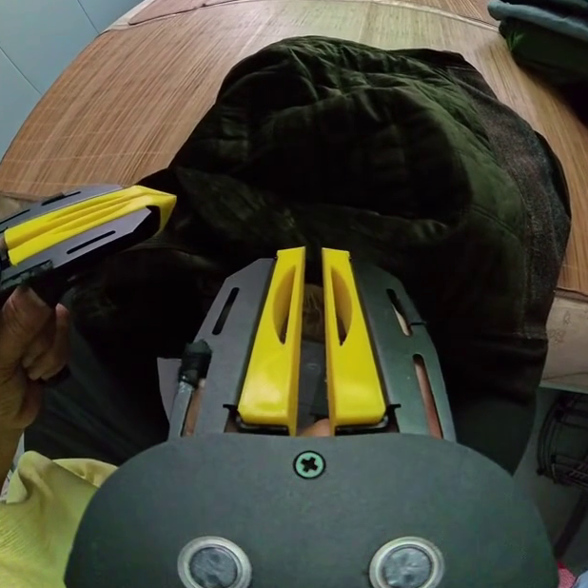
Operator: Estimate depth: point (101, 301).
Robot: Maybe 25.1 centimetres.
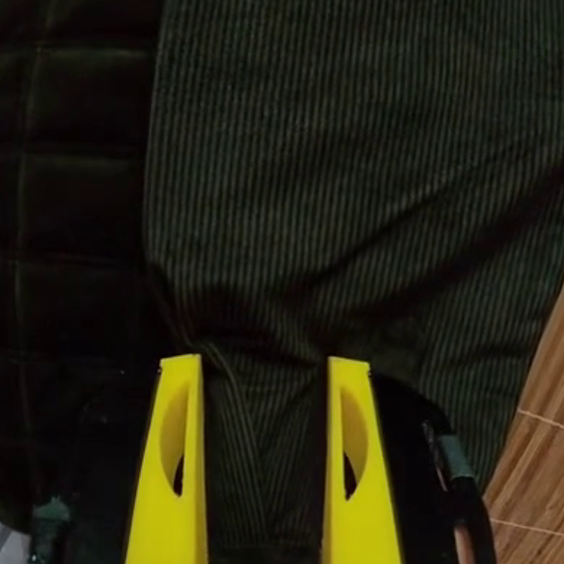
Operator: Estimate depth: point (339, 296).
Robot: Maybe 15.1 centimetres.
